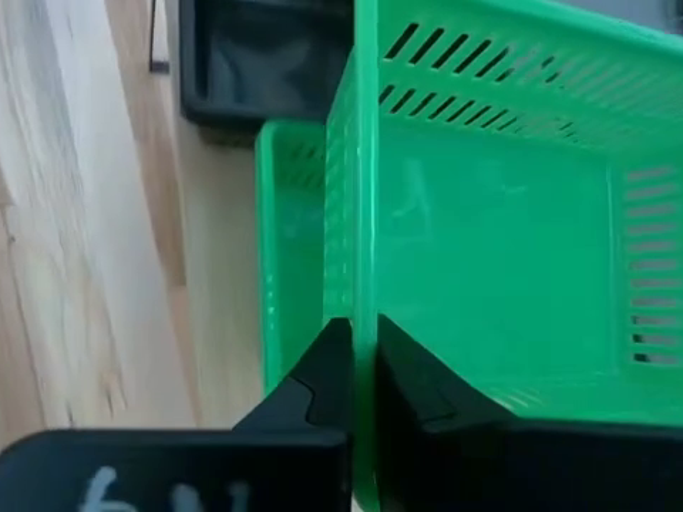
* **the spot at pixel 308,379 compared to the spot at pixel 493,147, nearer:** the spot at pixel 308,379
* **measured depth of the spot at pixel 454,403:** 6.7 centimetres
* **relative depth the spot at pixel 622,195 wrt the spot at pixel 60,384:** -6.0 centimetres
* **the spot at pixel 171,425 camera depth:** 33.4 centimetres
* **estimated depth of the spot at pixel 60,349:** 31.1 centimetres
